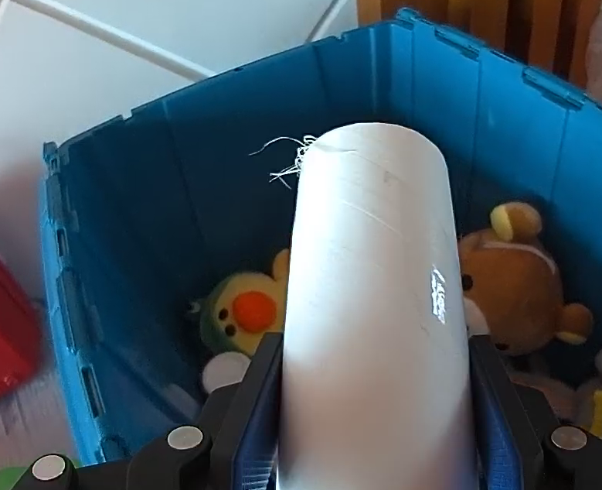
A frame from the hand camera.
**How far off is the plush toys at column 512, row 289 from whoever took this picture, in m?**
0.371 metres

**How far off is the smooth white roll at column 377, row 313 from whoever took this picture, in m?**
0.098 metres

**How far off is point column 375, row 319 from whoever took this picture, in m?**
0.097 metres

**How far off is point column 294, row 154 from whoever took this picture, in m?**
0.525 metres

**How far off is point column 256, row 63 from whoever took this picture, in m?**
0.446 metres

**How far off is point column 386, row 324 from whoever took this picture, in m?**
0.096 metres

